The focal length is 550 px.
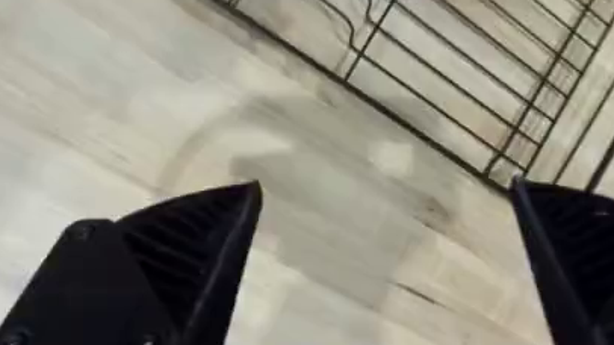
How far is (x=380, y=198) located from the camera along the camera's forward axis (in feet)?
1.630

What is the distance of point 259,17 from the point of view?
0.459 metres

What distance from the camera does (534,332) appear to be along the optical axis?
54.1 cm

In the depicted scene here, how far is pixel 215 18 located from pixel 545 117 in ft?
1.040

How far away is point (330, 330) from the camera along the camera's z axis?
1.660ft

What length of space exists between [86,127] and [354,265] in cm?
24.8

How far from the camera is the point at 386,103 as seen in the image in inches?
19.14

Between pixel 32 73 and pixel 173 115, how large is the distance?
103 mm

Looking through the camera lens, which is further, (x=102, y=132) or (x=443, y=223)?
(x=443, y=223)

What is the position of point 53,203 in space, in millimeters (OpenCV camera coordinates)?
(-193, 23, 456)

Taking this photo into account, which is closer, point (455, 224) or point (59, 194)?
point (59, 194)

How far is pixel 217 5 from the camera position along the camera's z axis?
45.3 cm

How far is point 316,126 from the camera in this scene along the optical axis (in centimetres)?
47.9

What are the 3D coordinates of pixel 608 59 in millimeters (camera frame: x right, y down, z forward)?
(301, -113, 515)

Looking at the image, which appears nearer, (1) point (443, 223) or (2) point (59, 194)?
(2) point (59, 194)

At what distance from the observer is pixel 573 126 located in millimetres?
518

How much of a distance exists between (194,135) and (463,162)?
24.1 centimetres

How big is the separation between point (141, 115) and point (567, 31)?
0.395 meters

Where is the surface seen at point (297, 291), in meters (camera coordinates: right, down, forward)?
(-0.007, 0.104, 0.496)

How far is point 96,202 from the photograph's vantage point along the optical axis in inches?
18.14

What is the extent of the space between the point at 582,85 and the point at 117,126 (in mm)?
426
